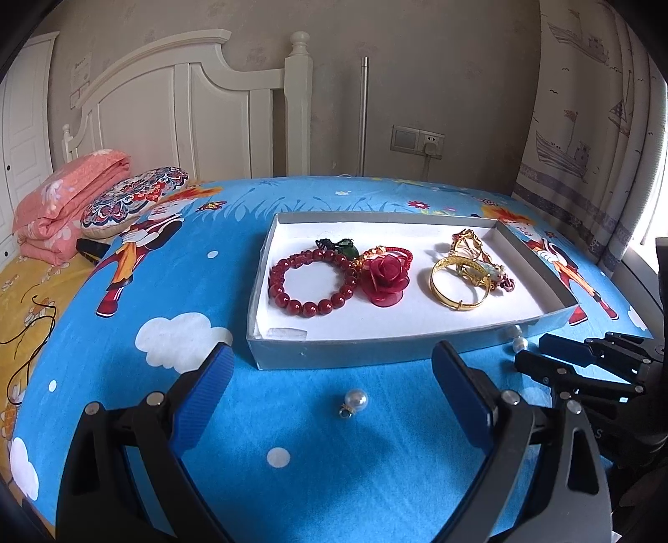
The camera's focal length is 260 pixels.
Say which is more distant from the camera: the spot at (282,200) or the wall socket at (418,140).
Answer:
The wall socket at (418,140)
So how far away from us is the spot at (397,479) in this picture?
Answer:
~10.1 centimetres
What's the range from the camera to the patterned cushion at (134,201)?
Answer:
~47.3 centimetres
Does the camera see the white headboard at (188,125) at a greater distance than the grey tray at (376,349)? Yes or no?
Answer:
Yes
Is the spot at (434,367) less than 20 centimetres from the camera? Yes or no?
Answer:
Yes
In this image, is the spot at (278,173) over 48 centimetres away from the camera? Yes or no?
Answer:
Yes
